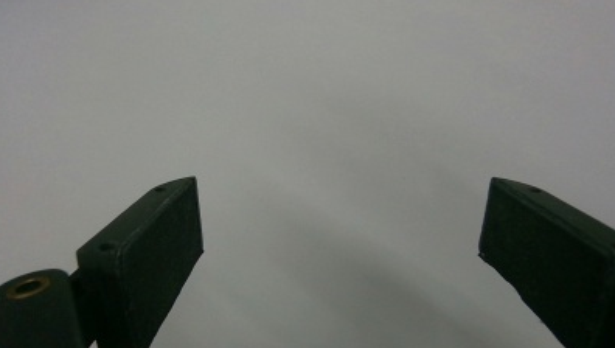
Taking the point at x=269, y=313 as the closer one, how much farther is the point at x=278, y=22? Report lengths in meters. 0.086 m
Report the depth value at the point at x=351, y=17. Report lengths in meters. 0.211 m
Distance of the point at x=22, y=31 from the lens? Report lengths in meters. 0.199 m
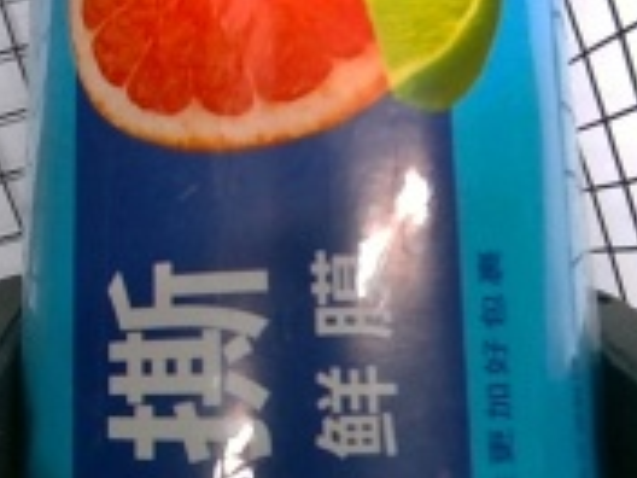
Taking the point at x=385, y=197 as the closer one, how much farther is the point at x=620, y=48? Report lengths in meters. 0.131 m
Report the depth value at the point at x=512, y=95. Report lengths in meters. 0.067 m
Distance of the point at x=262, y=106 from the lens? Report lengths in meters. 0.064 m
